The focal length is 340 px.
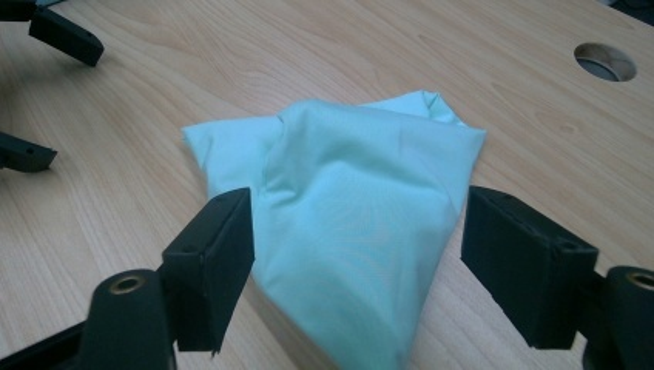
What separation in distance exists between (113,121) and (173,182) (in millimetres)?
70

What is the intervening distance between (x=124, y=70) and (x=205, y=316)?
0.252m

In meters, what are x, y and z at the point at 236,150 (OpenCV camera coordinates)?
(-0.054, -0.021, 0.203)

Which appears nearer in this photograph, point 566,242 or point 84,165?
point 566,242

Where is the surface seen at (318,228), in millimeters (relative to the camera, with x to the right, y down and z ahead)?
(-4, 22, 169)

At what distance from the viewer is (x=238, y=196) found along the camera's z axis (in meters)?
0.091

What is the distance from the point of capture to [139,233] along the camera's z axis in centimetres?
18.7

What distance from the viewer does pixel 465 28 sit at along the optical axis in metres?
0.301

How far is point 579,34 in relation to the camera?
0.305m

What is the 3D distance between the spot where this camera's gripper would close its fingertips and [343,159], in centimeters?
8.3

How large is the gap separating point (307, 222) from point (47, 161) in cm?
15.9

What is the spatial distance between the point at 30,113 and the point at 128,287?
242mm

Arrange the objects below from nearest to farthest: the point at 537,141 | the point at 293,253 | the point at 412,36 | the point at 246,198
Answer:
the point at 246,198 → the point at 293,253 → the point at 537,141 → the point at 412,36

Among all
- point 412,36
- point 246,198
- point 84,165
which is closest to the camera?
point 246,198

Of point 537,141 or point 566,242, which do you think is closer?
point 566,242

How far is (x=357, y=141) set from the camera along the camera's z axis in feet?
0.628

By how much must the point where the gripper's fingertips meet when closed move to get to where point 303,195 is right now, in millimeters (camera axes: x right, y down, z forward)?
(-22, -1, 72)

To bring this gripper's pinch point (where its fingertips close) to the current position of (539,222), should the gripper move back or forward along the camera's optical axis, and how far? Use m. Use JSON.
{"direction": "back", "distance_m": 0.036}

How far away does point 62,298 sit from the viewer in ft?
0.550

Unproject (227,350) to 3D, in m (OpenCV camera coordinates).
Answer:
(-0.047, 0.079, 0.159)

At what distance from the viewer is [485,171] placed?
22.0 centimetres

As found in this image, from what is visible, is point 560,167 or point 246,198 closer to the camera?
point 246,198

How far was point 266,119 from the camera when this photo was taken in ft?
0.720

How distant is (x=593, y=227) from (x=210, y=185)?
231 millimetres

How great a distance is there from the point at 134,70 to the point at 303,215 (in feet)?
0.608

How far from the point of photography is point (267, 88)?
24.9 cm

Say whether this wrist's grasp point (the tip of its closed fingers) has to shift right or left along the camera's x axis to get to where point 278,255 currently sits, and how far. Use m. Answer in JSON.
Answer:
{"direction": "left", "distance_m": 0.032}
